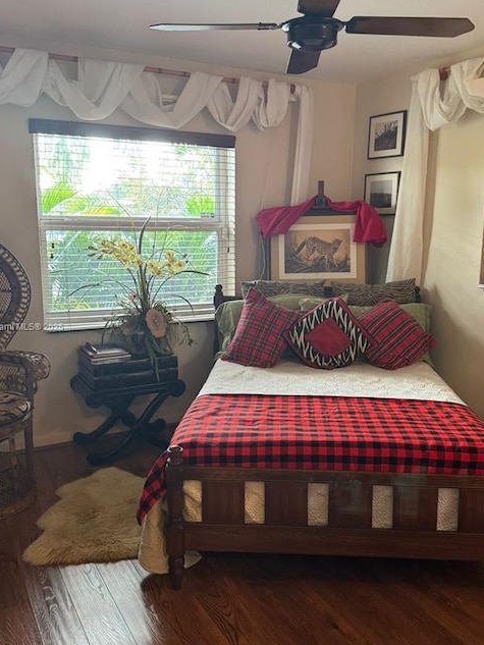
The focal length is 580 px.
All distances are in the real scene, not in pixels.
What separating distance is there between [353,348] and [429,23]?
5.64 feet

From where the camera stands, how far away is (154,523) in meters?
2.29

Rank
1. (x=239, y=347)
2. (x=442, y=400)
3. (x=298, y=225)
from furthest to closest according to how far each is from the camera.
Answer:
(x=298, y=225), (x=239, y=347), (x=442, y=400)

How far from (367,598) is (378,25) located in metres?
2.20

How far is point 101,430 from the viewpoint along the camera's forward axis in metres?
3.67

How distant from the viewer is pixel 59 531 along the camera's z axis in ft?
8.86

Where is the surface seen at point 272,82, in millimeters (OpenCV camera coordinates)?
(211, -1645, 3966)

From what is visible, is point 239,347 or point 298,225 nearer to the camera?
point 239,347

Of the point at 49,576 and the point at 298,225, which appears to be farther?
the point at 298,225

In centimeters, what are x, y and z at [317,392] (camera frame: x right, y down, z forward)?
(38, 35, 287)

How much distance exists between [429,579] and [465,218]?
7.24ft

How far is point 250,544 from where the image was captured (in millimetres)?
2273

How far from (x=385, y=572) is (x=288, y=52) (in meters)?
2.94

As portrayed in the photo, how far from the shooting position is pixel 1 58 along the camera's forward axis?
3.30 meters

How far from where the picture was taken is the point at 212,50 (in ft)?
11.5

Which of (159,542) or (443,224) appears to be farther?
(443,224)

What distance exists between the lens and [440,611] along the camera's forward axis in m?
2.15

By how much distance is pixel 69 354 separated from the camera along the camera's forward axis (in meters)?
3.72

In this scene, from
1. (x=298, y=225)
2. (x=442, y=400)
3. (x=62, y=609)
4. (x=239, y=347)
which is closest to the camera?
(x=62, y=609)

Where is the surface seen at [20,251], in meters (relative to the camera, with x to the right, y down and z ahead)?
(-1.34, -0.43, 3.54)

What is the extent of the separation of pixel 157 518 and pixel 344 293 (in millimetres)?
2052

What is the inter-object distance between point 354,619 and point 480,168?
264cm

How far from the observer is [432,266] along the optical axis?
3866 mm
